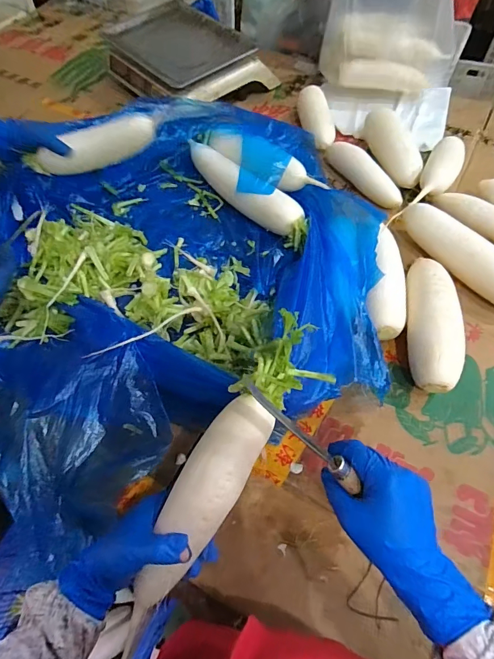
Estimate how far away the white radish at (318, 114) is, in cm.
87.2
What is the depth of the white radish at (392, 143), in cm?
80.3
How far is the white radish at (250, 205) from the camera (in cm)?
72.3
